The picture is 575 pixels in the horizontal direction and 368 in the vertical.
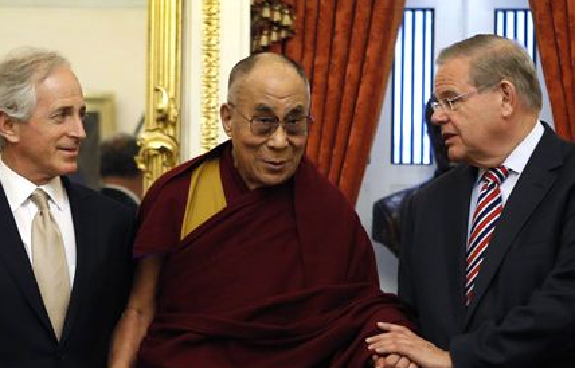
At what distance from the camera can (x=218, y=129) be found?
6.10 metres

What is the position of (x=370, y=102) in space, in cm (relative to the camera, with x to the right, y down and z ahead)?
(37, -36, 622)

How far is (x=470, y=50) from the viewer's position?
13.8ft

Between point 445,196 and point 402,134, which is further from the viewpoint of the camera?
point 402,134

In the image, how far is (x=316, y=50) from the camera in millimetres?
6238

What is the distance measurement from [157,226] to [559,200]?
1207 millimetres

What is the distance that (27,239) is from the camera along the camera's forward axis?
4.11m

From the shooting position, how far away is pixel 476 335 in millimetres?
3940

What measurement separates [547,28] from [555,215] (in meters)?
2.41

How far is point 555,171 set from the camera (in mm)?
4067

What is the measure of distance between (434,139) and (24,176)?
8.40 ft

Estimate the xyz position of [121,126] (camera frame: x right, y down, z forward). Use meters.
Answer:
(-0.72, -0.25, 6.04)

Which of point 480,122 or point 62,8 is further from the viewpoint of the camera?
point 62,8

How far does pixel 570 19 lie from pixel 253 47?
142 cm

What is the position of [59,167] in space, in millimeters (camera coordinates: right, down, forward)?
(-679, -50, 4134)

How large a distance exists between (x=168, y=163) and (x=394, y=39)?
1.17 meters

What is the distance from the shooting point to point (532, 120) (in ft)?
13.8

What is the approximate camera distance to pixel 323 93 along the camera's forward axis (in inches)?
245

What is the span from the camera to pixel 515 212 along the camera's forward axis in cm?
405

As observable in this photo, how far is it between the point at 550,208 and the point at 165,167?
239cm
